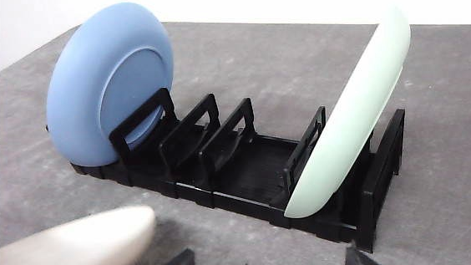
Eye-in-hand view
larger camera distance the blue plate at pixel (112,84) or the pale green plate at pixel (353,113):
the blue plate
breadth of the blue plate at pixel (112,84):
11 cm
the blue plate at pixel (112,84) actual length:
18 cm
